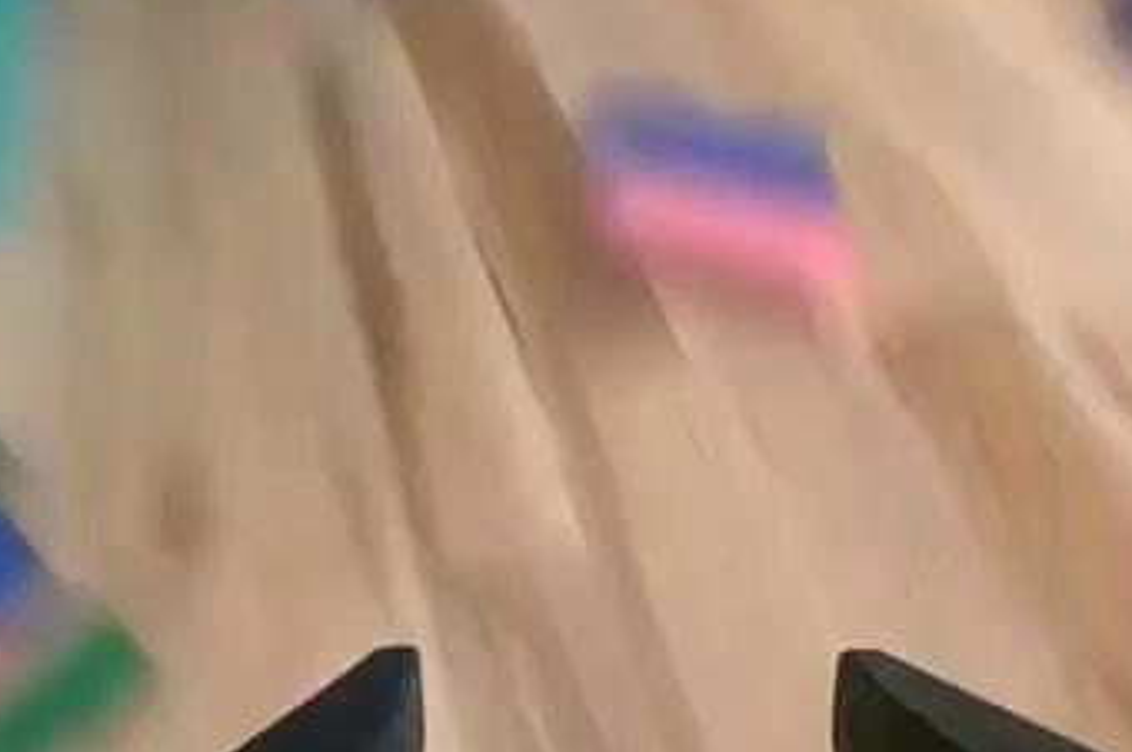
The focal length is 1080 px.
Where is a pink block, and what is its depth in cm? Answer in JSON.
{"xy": [774, 244], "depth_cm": 29.7}
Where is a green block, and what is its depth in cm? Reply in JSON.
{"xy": [71, 693], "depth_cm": 29.1}
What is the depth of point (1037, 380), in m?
0.268
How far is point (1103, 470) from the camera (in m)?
0.250
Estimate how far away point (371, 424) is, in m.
0.318
